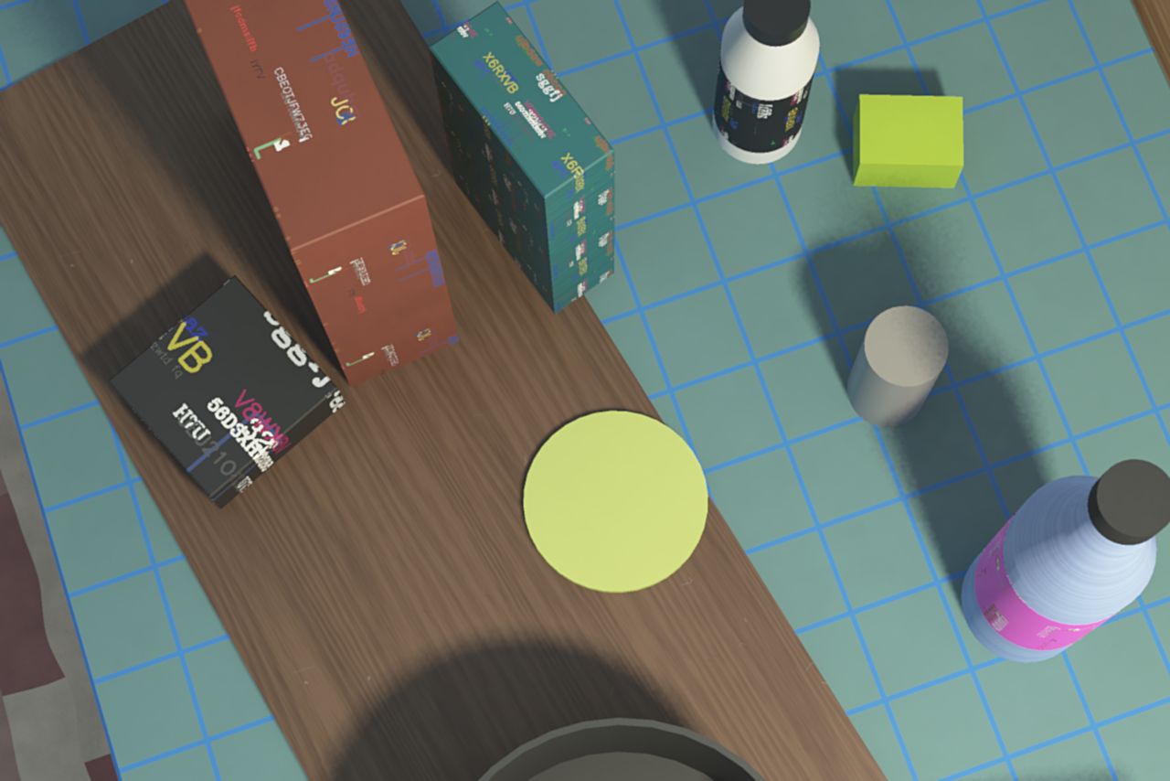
- So how far is the box located at [228, 391] from the bottle located at [1067, 561]?
- roughly 40.7cm
- The point at [866, 652] nearer to the lens than the bottle located at [1067, 561]?
- no
- What is the depth value of the block located at [908, 141]?
- roughly 106.4cm
- Can you tell how far the box located at [228, 391] is from the camera?
- roughly 103.4cm
- How far is the block located at [908, 141] from the point at [462, 498]?
- roughly 28.1cm
- Kindly provide the distance between the point at [185, 602] and the point at [500, 246].
- roughly 23.4cm
